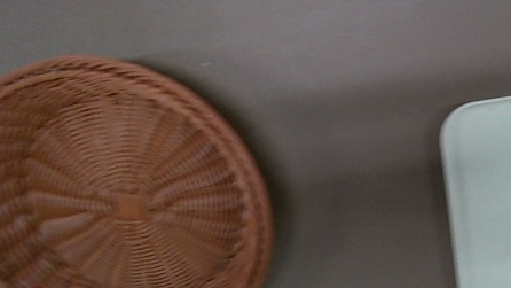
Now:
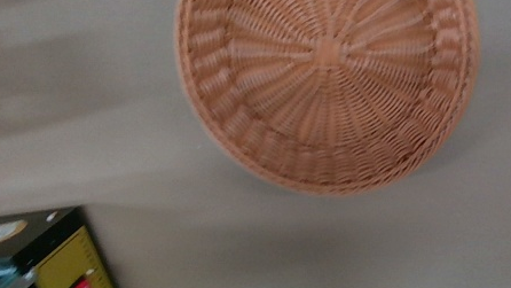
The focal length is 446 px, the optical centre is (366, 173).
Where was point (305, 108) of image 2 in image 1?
[114, 257]
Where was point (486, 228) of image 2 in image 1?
out of view
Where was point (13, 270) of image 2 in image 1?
out of view
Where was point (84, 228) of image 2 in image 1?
out of view
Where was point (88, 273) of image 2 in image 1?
out of view
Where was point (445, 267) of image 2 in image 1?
out of view
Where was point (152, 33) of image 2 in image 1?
out of view
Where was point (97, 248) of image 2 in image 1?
out of view
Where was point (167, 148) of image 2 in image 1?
out of view
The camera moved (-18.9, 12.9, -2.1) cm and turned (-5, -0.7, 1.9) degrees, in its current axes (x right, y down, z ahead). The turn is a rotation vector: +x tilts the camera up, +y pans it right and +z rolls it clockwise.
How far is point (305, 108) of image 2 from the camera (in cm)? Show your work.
In image 1: (114, 257)
Lens distortion: small
Corrected for the turn = (114, 257) rotated by (5, 0.7, -1.9) degrees = (127, 225)
Parallax in x = 127 - 305 = -178 px
Pixels from centre = 127 - 366 = -239 px
Depth = (focal length * move right - pixels from centre * move ahead) / parallax = (446 * (-18.9) - (-239) * (-2.1)) / (-178) = (-8429.4 - 501.9) / (-178) = -8931.3 / (-178) = 50.2 cm
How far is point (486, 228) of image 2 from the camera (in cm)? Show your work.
In image 1: out of view, so can't triangulate
Depth: about 56.7 cm
